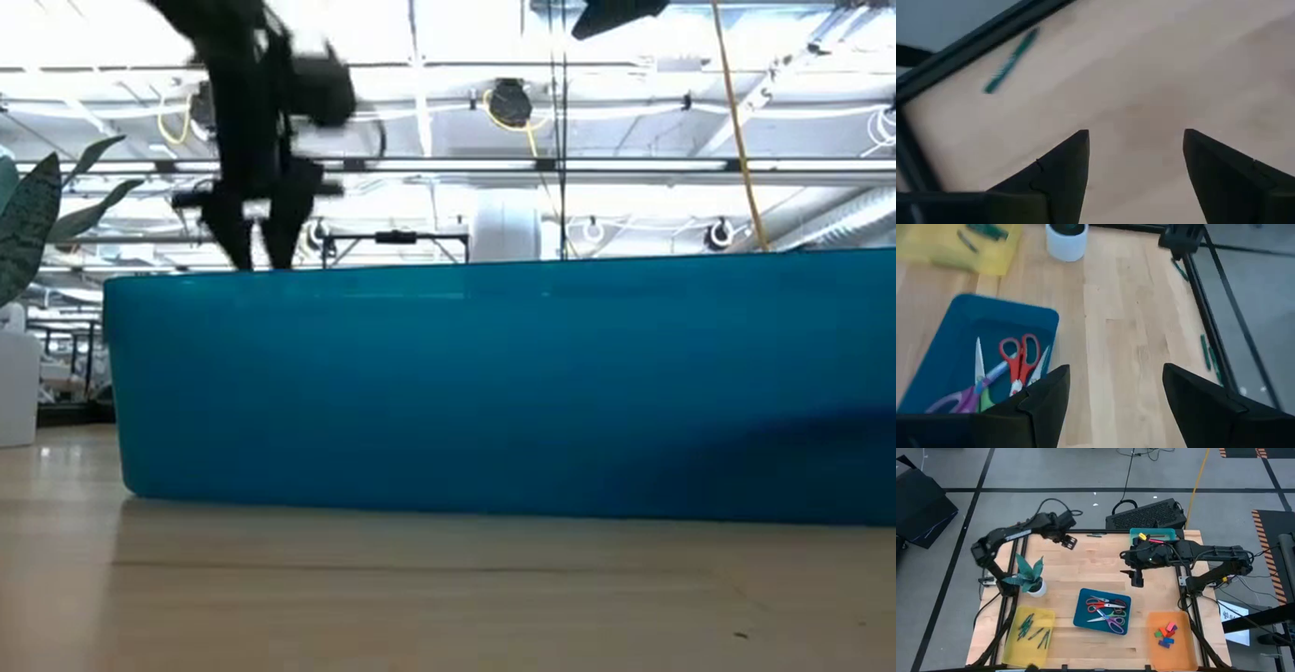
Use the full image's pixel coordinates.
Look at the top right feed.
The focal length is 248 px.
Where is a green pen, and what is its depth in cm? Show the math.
Pixel: (1011, 61)
Edge pixels: (986, 93), (1037, 27)
Size in pixels = √((1037 − 986)² + (93 − 27)²) = 83 px
Actual size ≈ 9.1 cm
Distance = focal length × actual size / size in pixels = 248 × 9.1 / 83 = 27.2 cm
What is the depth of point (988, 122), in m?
0.27
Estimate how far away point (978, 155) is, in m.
0.27
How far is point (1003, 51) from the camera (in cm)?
26.5
